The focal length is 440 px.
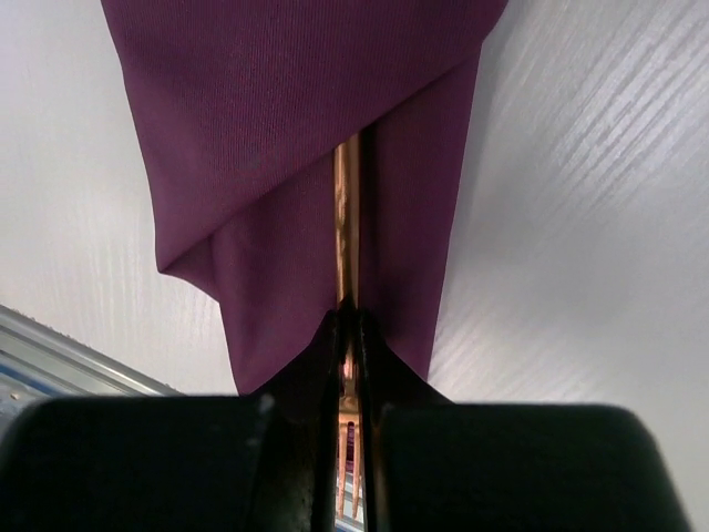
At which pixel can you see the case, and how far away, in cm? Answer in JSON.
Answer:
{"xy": [266, 133], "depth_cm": 9.8}

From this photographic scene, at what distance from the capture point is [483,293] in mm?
137

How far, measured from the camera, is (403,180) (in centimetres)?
10.7

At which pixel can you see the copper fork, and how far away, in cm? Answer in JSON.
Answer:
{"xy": [346, 222], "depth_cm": 12.0}

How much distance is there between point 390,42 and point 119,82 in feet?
0.31

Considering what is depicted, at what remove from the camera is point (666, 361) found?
13.2cm

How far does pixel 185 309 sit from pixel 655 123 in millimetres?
177

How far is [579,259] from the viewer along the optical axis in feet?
0.40

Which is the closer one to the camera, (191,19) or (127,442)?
(127,442)

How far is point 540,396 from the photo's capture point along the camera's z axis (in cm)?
15.7

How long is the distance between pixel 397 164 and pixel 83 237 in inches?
5.73

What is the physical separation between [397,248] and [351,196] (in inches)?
0.75

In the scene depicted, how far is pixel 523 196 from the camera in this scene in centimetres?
11.5

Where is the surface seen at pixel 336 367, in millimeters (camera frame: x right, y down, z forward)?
(-4, 22, 94)

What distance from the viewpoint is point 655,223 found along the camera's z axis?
0.358 ft

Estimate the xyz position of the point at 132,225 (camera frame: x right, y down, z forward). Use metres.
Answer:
(-0.086, -0.015, 0.167)

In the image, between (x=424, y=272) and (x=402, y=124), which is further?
(x=424, y=272)

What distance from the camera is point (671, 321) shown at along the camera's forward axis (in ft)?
0.41
